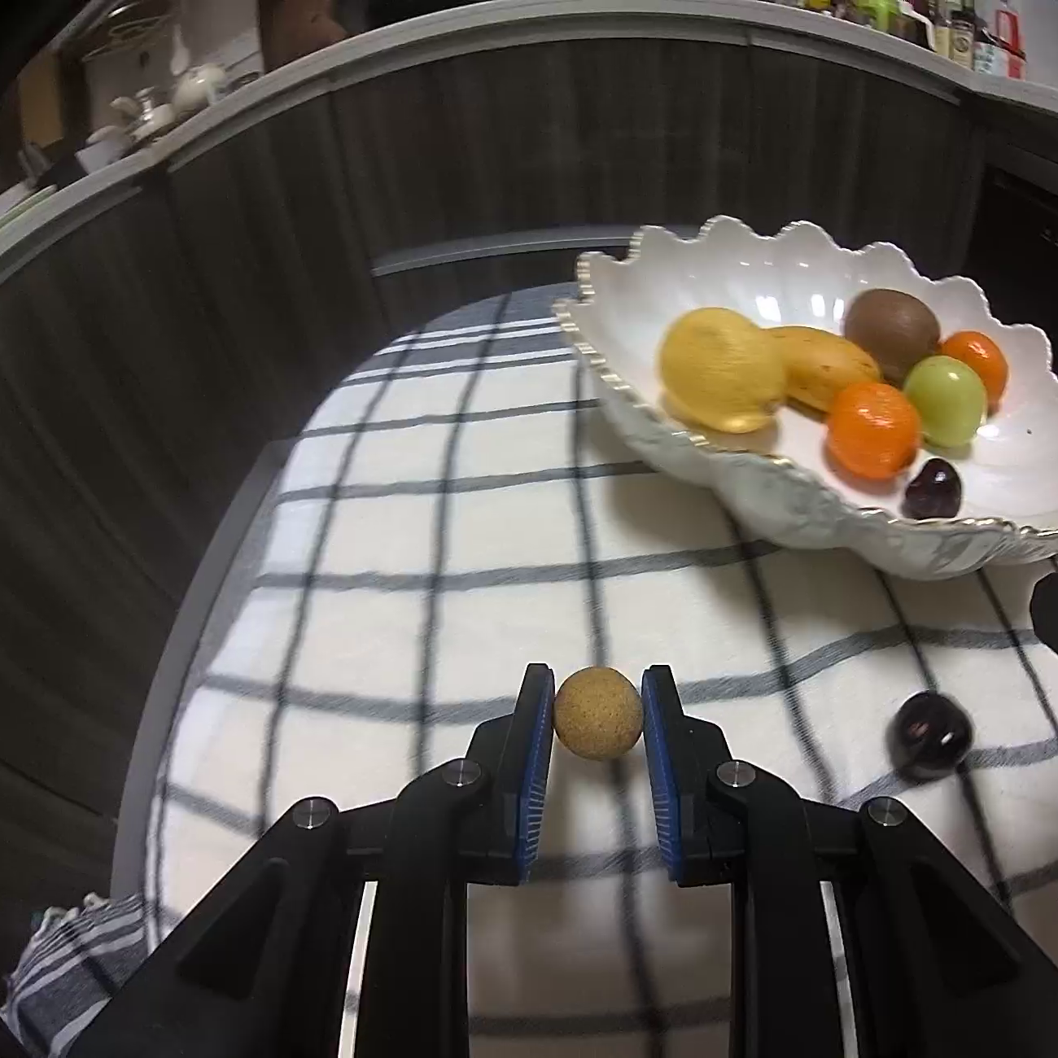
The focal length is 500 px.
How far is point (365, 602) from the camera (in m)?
0.187
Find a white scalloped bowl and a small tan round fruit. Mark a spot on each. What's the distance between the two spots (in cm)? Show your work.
White scalloped bowl: at (1002, 496), depth ≈ 19.0 cm
Small tan round fruit: at (598, 714), depth ≈ 11.2 cm
Gap in the image plane ≈ 21.4 cm
Depth gap = 19.0 − 11.2 = 7.8 cm
Straight-line distance = √(gap in the image plane² + depth gap²) = √(21.4² + 7.8²) = 22.8 cm
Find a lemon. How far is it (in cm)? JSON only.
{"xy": [722, 366], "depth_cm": 19.1}
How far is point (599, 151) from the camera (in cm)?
54.8
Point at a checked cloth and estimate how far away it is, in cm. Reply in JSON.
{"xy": [439, 570], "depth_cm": 19.6}
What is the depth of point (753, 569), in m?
0.189
